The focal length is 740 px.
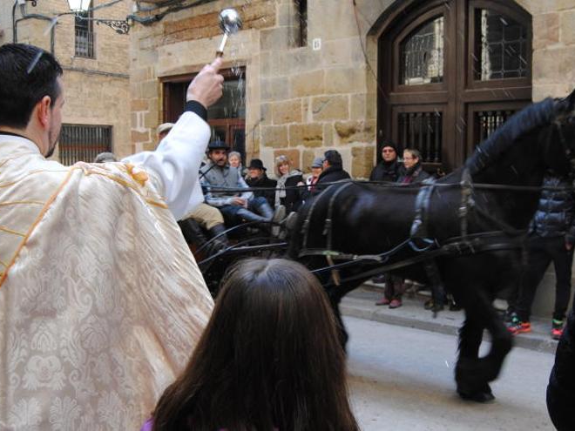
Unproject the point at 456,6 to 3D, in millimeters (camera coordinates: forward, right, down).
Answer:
(8761, 2006, -2477)

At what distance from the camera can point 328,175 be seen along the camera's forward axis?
8.25 m

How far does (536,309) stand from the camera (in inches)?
313

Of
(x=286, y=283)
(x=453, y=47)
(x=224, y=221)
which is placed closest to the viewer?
(x=286, y=283)

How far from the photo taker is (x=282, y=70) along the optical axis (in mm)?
10384

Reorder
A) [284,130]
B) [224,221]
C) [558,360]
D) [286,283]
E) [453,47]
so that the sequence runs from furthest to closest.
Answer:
[284,130] → [453,47] → [224,221] → [558,360] → [286,283]

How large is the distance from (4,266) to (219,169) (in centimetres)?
631

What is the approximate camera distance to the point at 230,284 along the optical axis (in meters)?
1.40

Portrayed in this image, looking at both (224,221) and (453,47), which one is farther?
(453,47)

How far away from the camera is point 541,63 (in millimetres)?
7727

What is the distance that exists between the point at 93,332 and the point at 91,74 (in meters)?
21.4

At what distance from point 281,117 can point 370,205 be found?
507 centimetres

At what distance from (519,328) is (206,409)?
21.0ft

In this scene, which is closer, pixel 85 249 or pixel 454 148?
pixel 85 249

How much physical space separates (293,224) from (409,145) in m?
3.90

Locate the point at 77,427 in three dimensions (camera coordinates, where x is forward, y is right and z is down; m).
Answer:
(1.66, -0.48, 0.48)

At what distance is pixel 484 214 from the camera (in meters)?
5.02

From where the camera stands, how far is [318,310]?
1.36 m

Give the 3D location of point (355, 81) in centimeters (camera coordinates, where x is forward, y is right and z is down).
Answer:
(953, 87, -173)

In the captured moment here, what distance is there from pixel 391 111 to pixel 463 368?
512 cm

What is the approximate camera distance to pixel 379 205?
555 centimetres

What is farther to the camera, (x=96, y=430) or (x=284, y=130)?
(x=284, y=130)

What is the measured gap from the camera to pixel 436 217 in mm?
5194
